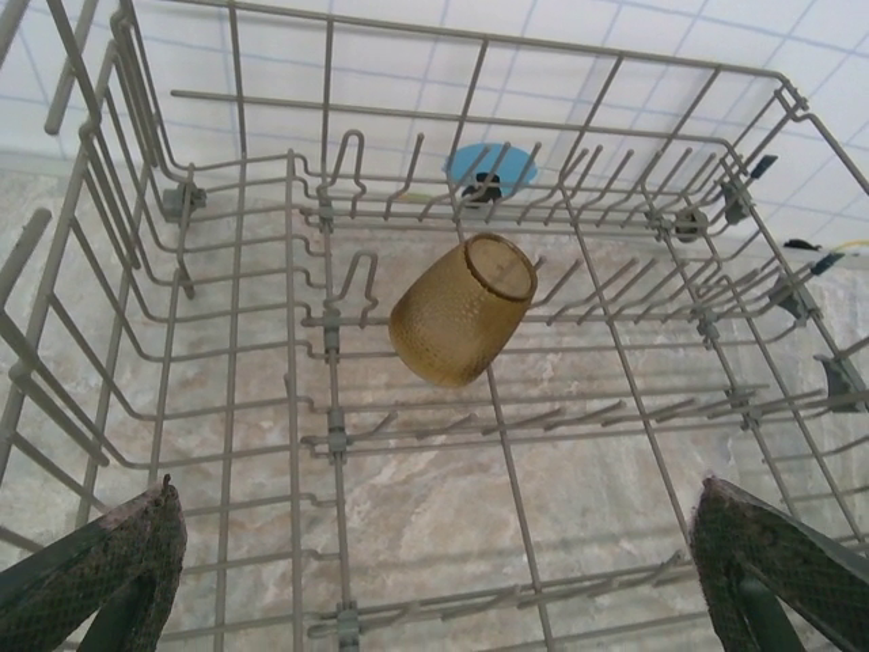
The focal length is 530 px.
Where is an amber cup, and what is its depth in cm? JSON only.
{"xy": [462, 326], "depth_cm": 31.3}
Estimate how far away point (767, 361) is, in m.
0.433
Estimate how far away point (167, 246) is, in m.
0.420
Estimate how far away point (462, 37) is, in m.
0.402
